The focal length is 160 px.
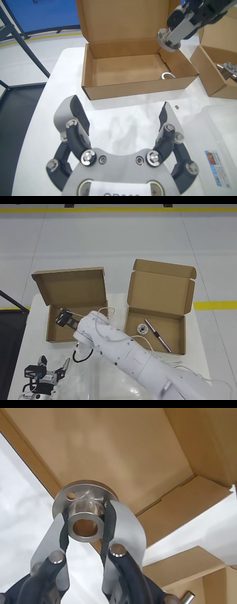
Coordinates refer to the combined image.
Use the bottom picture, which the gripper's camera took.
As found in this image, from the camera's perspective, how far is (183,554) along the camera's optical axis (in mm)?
358

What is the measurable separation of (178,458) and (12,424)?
28.5 centimetres

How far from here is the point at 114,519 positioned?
0.331 ft

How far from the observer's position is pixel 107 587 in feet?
0.303

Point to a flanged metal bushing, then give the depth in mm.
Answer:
(84, 513), 117 mm

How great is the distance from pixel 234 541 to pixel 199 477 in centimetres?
19.7

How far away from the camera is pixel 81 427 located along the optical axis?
0.821 ft

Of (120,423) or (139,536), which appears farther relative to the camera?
(120,423)

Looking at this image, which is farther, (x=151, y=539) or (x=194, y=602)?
(x=194, y=602)

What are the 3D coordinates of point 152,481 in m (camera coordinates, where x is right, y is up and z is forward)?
(0.059, 0.041, 0.306)

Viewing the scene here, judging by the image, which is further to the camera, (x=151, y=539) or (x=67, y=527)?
(x=151, y=539)

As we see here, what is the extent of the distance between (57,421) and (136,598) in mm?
261

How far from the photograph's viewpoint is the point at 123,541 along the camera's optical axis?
0.093 metres

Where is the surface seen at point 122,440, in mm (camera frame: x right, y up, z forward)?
(6, 108, 273)

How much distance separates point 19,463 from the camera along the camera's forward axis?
242 mm

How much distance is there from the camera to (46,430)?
0.238 meters

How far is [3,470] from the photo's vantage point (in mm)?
237

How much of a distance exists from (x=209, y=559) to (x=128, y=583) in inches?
12.30
